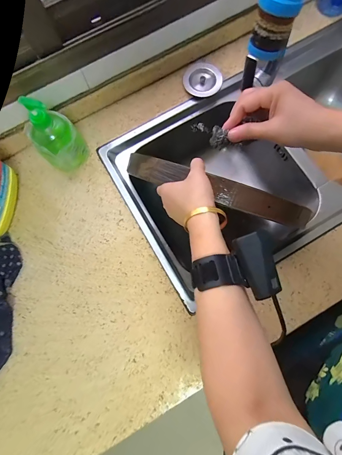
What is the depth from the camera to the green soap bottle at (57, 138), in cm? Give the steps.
Edges: (17, 99), (82, 164)
True size across the view ≈ 16.8 cm
Apparent size = √((82 - 17)² + (164 - 99)²) = 92 px
Focal length ≈ 260 px
Depth = focal length · true size / apparent size = 260 · 16.8 / 92 = 47.5 cm
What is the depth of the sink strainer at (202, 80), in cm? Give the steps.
Edges: (182, 80), (222, 80)
True size across the view ≈ 9.1 cm
Apparent size = 222 - 182 = 40 px
Depth = focal length · true size / apparent size = 260 · 9.1 / 40 = 59.1 cm
